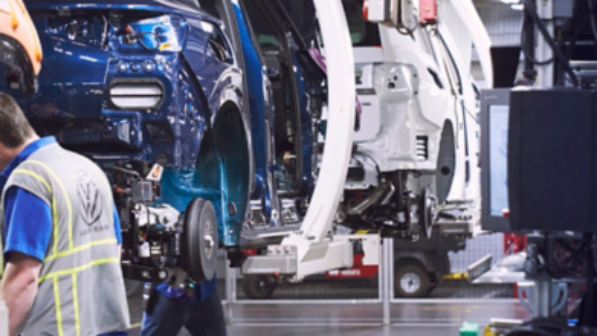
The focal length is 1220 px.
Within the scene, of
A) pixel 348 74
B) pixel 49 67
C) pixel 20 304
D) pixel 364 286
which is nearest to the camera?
pixel 20 304

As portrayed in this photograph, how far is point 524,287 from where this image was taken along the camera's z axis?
4170 mm

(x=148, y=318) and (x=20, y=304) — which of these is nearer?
(x=20, y=304)

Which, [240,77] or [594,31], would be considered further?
[240,77]

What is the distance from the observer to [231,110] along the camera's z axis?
589 centimetres

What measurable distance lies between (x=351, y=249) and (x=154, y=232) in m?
2.70

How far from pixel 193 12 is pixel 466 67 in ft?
24.5

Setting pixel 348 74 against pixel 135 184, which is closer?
pixel 135 184

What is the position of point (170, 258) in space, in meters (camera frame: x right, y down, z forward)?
(-0.56, 0.40, 5.32)

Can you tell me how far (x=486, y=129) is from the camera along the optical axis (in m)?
4.27

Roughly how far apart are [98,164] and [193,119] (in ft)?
1.48

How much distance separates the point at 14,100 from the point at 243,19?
1937 millimetres

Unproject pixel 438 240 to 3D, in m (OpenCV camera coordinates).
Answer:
(2.07, 1.07, 18.26)

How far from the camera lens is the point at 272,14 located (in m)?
7.26

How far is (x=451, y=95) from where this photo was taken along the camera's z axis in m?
10.5

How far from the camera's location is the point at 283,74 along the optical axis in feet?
24.1

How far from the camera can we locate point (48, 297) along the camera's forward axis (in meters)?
4.04

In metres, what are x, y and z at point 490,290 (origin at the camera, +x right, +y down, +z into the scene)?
(3.05, 1.96, 19.68)

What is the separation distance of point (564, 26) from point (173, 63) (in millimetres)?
1637

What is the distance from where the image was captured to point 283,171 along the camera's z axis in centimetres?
748

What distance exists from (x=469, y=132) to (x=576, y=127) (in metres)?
7.70

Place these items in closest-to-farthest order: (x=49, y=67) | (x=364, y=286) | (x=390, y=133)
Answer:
(x=49, y=67) < (x=390, y=133) < (x=364, y=286)

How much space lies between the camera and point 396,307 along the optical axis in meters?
18.1
